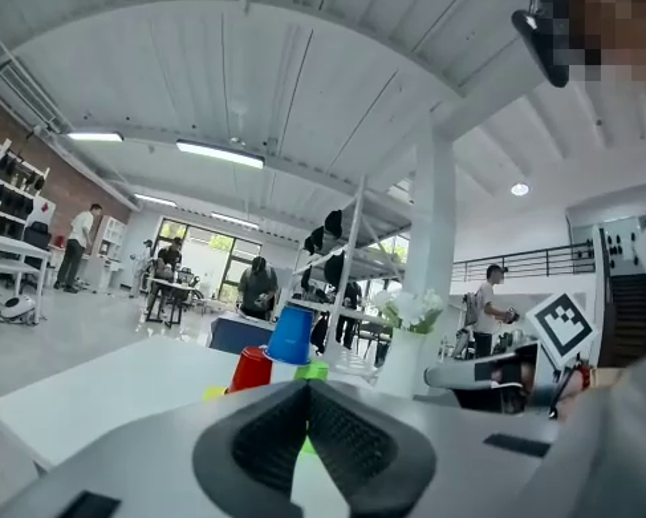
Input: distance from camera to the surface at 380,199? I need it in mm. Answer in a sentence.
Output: The camera is separated from the surface at 380,199 by 1493 mm.
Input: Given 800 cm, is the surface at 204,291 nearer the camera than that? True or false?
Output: True.
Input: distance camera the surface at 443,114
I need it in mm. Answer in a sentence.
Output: The surface at 443,114 appears at a camera distance of 1423 mm.
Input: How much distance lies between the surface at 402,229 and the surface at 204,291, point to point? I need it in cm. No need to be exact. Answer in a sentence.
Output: The 3D distance between the surface at 402,229 and the surface at 204,291 comes to 437 cm.
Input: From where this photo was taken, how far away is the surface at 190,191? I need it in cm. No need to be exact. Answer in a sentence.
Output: The z-distance from the camera to the surface at 190,191 is 395 cm.
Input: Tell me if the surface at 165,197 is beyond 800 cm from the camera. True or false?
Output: False.
